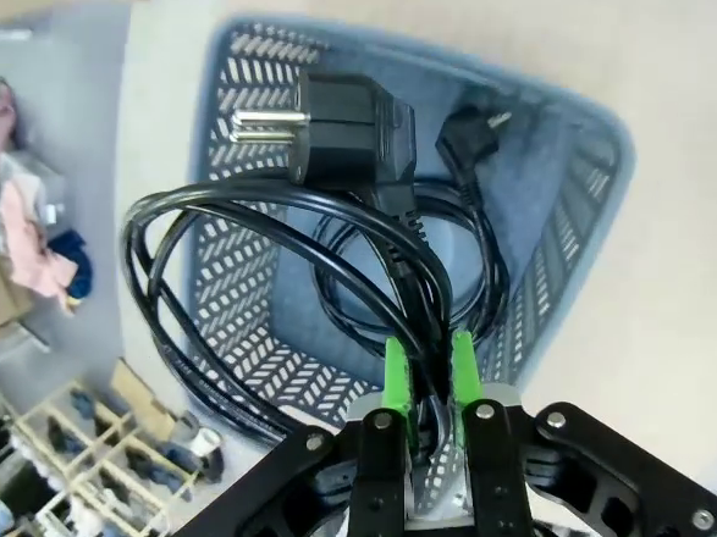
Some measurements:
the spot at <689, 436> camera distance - 315mm
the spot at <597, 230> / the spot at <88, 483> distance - 2752mm
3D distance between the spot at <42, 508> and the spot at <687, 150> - 4245mm
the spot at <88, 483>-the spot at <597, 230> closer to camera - the spot at <597, 230>
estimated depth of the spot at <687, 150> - 244mm
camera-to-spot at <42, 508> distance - 2595mm
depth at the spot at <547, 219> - 296mm
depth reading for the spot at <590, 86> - 257mm
